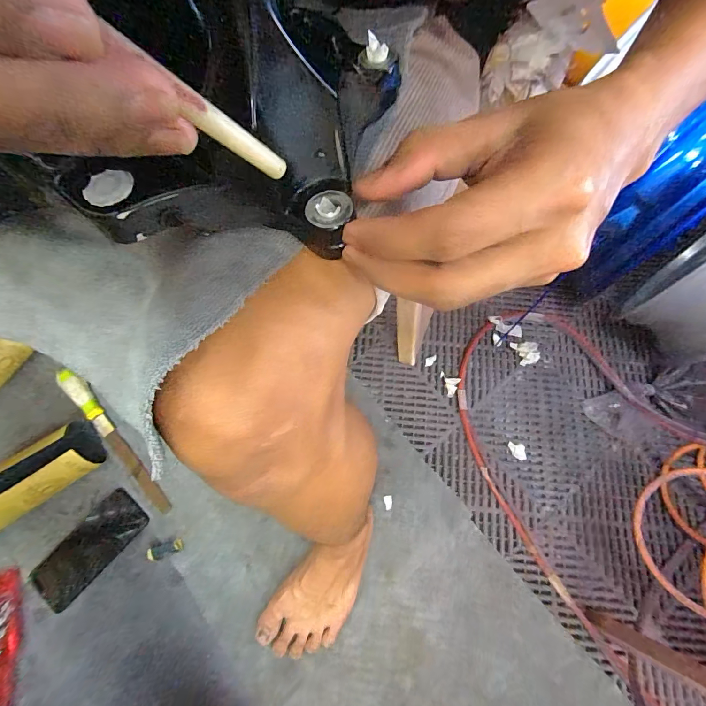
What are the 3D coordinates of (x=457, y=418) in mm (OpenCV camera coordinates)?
(183, 115, 643)

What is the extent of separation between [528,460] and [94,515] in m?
0.71

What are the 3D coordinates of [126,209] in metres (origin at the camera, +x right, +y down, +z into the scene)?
(-0.096, -0.061, 0.157)

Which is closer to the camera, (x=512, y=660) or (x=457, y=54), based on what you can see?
(x=457, y=54)

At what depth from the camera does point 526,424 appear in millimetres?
639

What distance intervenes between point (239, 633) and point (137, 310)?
0.50m

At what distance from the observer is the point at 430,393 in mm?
655

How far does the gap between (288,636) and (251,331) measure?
53.7cm

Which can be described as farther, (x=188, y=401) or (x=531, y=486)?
(x=531, y=486)

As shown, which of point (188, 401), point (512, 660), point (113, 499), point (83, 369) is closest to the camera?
point (188, 401)

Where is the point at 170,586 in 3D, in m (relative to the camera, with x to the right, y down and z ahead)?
(-0.268, 0.342, 0.540)

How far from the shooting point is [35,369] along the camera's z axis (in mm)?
649

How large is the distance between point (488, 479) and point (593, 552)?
0.604ft

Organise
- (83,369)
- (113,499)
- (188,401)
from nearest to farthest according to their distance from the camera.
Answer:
(188,401), (83,369), (113,499)

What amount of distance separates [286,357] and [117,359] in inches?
5.92

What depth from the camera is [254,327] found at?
16.7 centimetres

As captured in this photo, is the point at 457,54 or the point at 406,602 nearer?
the point at 457,54

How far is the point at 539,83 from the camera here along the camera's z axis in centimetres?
27.0

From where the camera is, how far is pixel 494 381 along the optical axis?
663 millimetres

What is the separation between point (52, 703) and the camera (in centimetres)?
50.1

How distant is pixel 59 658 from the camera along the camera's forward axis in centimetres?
51.7

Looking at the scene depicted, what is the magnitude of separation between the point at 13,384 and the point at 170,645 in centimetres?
50.2

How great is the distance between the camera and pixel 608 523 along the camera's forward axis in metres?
0.59
